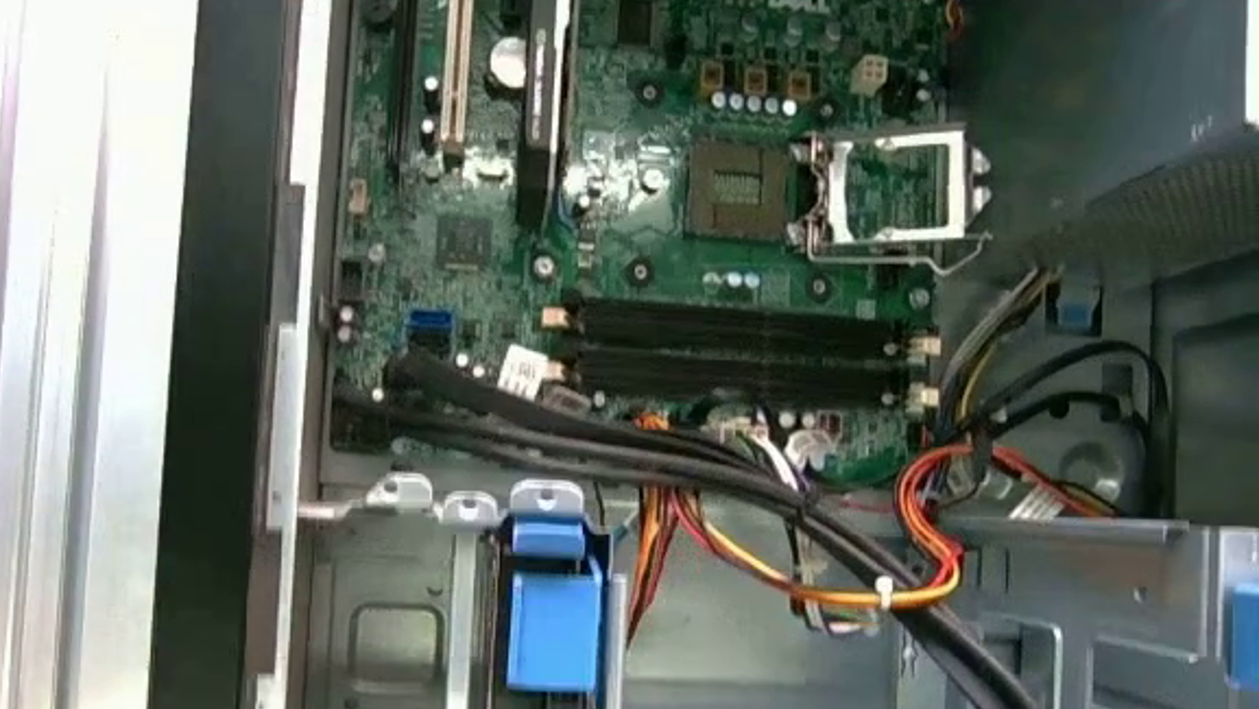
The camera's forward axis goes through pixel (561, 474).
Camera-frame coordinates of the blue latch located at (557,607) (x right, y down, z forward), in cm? (-0.1, 3.2, 20.6)
